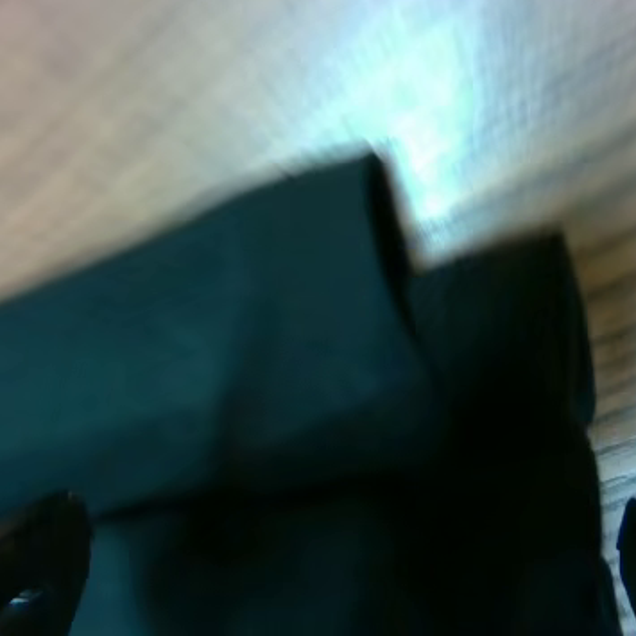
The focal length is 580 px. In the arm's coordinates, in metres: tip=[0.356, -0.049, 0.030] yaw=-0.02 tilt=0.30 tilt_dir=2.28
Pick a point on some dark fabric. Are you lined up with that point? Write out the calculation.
Dark fabric: at (305, 411)
Spot straight below the gripper: (388, 429)
Offset right in the picture: about -0.019 m
Offset up in the picture: about 0.003 m
Picture right, in the arm's axes = (cos(yaw), sin(yaw)) = (cos(-0.02), sin(-0.02)) = (1.000, -0.020)
Picture up, in the arm's axes = (-sin(yaw), cos(yaw)) = (0.020, 1.000)
Move = offset right * picture right + offset up * picture up = -0.019 * (1.000, -0.020) + 0.003 * (0.020, 1.000) = (-0.019, 0.003) m
Goal = tip + move = (0.356, -0.049) + (-0.019, 0.003) = (0.337, -0.046) m
Distance to move = sqrt((-0.019)^2 + 0.003^2) = 0.019 m
Lined up (within 0.02 m)? 0.019 < 0.02, so yes
